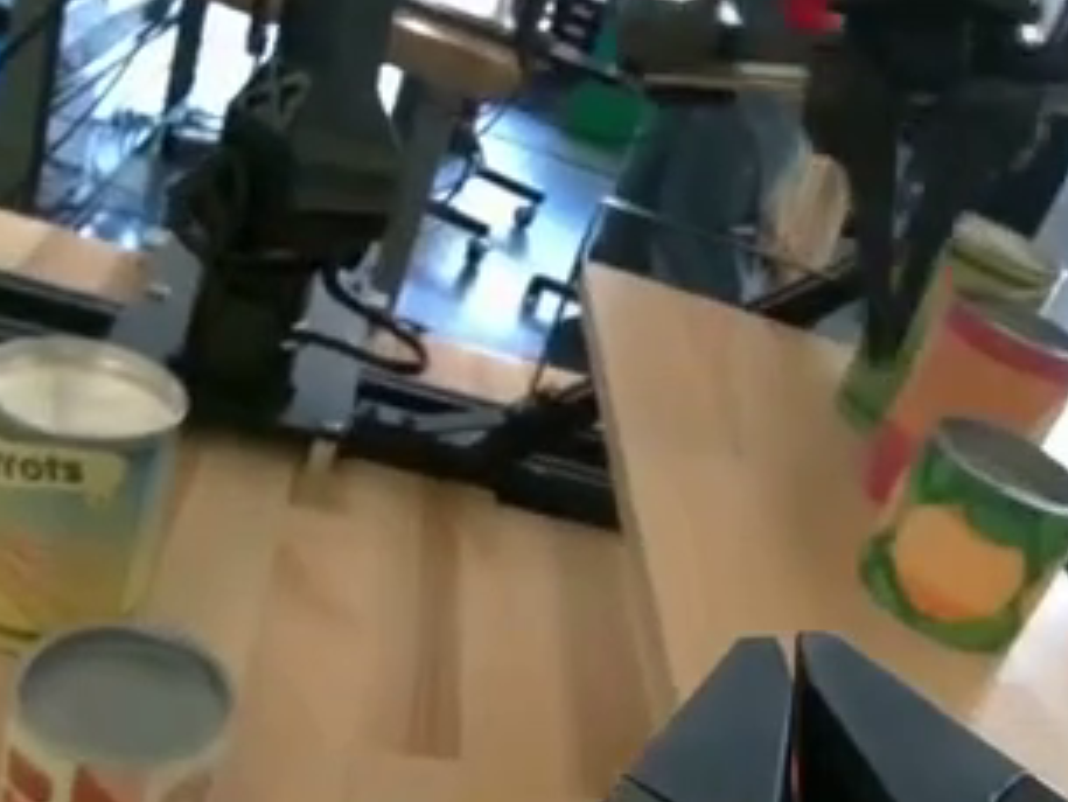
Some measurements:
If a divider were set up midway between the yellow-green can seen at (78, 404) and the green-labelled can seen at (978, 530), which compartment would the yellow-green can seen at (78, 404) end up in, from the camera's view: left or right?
Left.
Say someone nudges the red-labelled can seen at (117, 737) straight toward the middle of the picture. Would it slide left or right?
Right.
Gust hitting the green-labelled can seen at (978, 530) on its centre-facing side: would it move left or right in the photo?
Right.
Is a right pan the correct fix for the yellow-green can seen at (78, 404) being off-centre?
No.
